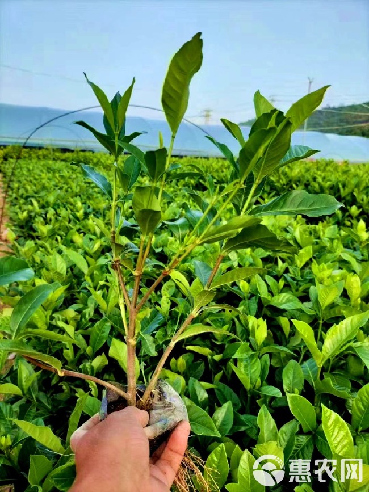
### Need the green leaf at [180, 81]'s length. Measure in mm. A rough figure will do.
~85mm

### How far does the branch at [78, 375] sit from the plastic bag wrapping at [158, 412] in mm? A rough figure will do.
~97mm

### I need to know which of the plastic bag wrapping and the green leaf at [180, 81] is farther from the camera.
the plastic bag wrapping

